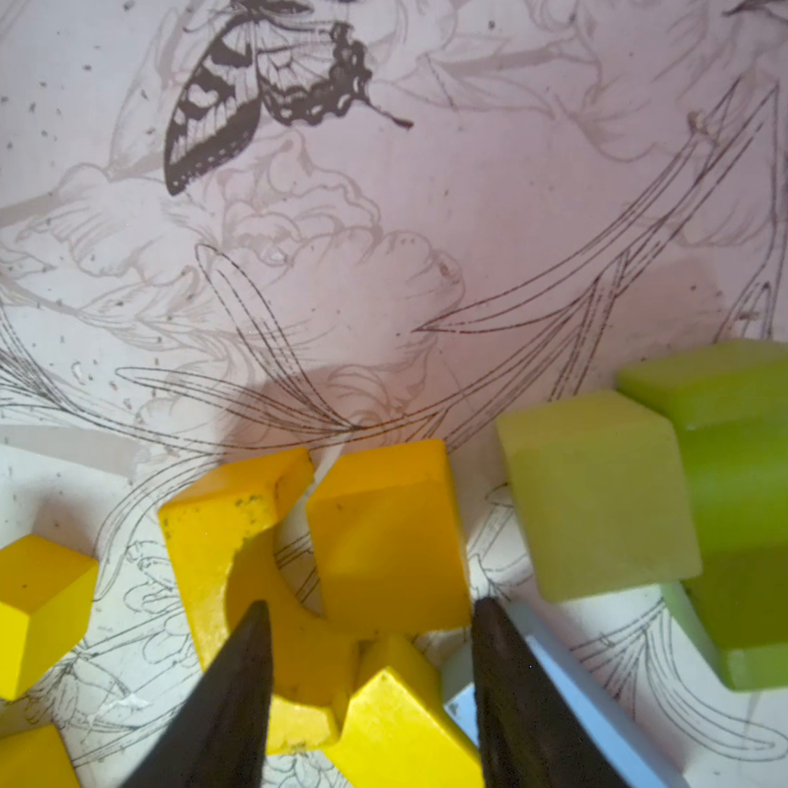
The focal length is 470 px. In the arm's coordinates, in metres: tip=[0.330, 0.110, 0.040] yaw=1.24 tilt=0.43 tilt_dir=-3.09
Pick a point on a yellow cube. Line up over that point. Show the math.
Yellow cube: pixel (385, 524)
Spot straight below the gripper: (376, 620)
Offset right in the image ≈ 0.001 m
Offset up in the image ≈ 0.021 m
Image right, in the arm's axes = (cos(yaw), sin(yaw)) = (cos(1.24), sin(1.24)) = (0.325, 0.946)
Image up, in the arm's axes = (-sin(yaw), cos(yaw)) = (-0.946, 0.325)
Move = offset right · image right + offset up · image up = 0.001 · (0.325, 0.946) + 0.021 · (-0.946, 0.325) = (-0.020, 0.008) m
Goal = tip + move = (0.330, 0.110) + (-0.020, 0.008) = (0.310, 0.118) m
Length of the move = √((-0.020)² + 0.008²) = 0.022 m
Already lined up (within 0.02 m)? 0.022 ≥ 0.02, so no
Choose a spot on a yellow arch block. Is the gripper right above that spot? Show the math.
Yellow arch block: pixel (222, 516)
Spot straight below the gripper: (376, 620)
Offset right in the image ≈ -0.034 m
Offset up in the image ≈ 0.019 m
Image right, in the arm's axes = (cos(yaw), sin(yaw)) = (cos(1.24), sin(1.24)) = (0.325, 0.946)
Image up, in the arm's axes = (-sin(yaw), cos(yaw)) = (-0.946, 0.325)
Move = offset right · image right + offset up · image up = -0.034 · (0.325, 0.946) + 0.019 · (-0.946, 0.325) = (-0.029, -0.026) m
Goal = tip + move = (0.330, 0.110) + (-0.029, -0.026) = (0.301, 0.084) m
Length of the move = √((-0.029)² + (-0.026)²) = 0.039 m
Lined up (within 0.02 m)? 0.039 ≥ 0.02, so no
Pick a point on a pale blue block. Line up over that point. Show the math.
Pale blue block: pixel (618, 737)
Spot straight below the gripper: (376, 620)
Offset right in the image ≈ 0.053 m
Offset up in the image ≈ -0.029 m
Image right, in the arm's axes = (cos(yaw), sin(yaw)) = (cos(1.24), sin(1.24)) = (0.325, 0.946)
Image up, in the arm's axes = (-sin(yaw), cos(yaw)) = (-0.946, 0.325)
Move = offset right · image right + offset up · image up = 0.053 · (0.325, 0.946) + (-0.029) · (-0.946, 0.325) = (0.045, 0.041) m
Goal = tip + move = (0.330, 0.110) + (0.045, 0.041) = (0.375, 0.151) m
Length of the move = √(0.045² + 0.041²) = 0.061 m
Already lined up (within 0.02 m)? 0.061 ≥ 0.02, so no
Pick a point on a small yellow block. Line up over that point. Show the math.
Small yellow block: pixel (17, 603)
Spot straight below the gripper: (376, 620)
Offset right in the image ≈ -0.094 m
Offset up in the image ≈ -0.010 m (measured parallel to the ground, though from here the point appears above the landing spot)
Image right, in the arm's axes = (cos(yaw), sin(yaw)) = (cos(1.24), sin(1.24)) = (0.325, 0.946)
Image up, in the arm's axes = (-sin(yaw), cos(yaw)) = (-0.946, 0.325)
Move = offset right · image right + offset up · image up = -0.094 · (0.325, 0.946) + (-0.010) · (-0.946, 0.325) = (-0.021, -0.092) m
Goal = tip + move = (0.330, 0.110) + (-0.021, -0.092) = (0.309, 0.018) m
Length of the move = √((-0.021)² + (-0.092)²) = 0.094 m
Already lined up (within 0.02 m)? 0.094 ≥ 0.02, so no
